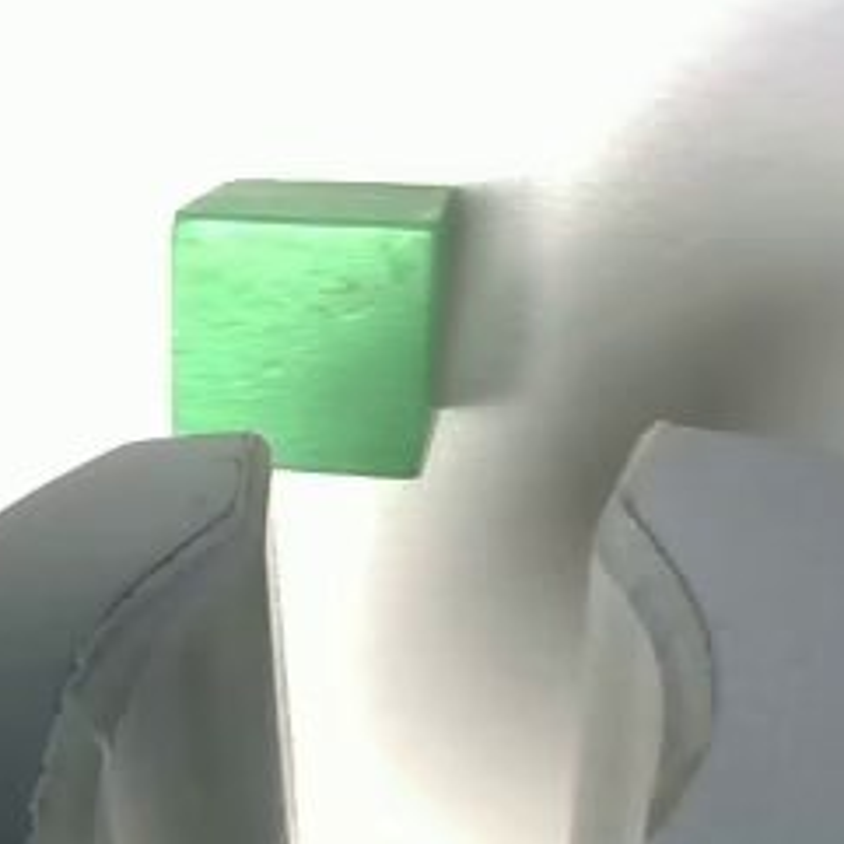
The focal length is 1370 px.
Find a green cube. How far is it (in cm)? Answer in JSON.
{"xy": [306, 285], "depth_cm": 20.7}
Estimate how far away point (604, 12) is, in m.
0.216
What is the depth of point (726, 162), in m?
0.222
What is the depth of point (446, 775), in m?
0.278
